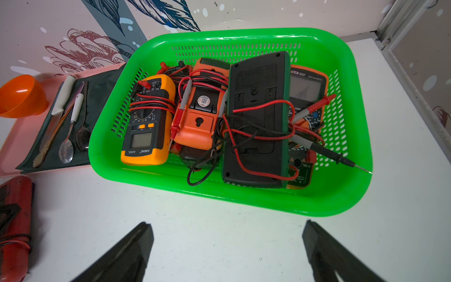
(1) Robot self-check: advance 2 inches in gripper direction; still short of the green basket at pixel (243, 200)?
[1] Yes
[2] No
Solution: 1
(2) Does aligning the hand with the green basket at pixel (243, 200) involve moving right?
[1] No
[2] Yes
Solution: 2
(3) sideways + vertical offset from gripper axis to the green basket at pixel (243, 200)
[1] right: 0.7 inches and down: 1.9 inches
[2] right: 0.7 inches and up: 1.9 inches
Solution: 1
